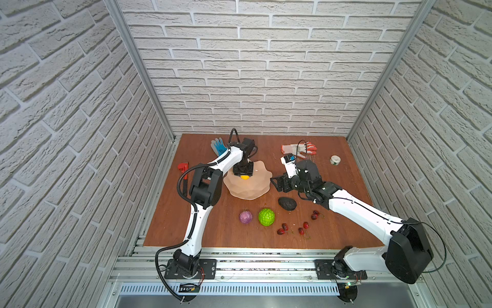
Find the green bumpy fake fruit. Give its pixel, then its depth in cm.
(266, 216), 83.2 cm
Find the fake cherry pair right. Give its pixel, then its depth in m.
(315, 213), 0.896 m
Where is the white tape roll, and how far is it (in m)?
(335, 159), 1.101 m
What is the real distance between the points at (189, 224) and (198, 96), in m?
0.715
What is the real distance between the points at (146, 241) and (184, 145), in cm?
57.5
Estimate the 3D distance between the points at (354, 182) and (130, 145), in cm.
115.8
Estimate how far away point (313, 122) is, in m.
1.207
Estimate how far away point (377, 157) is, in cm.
101.1
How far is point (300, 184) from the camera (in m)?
0.691
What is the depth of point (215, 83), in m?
0.994
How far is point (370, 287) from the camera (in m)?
0.732
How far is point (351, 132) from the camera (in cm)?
122.7
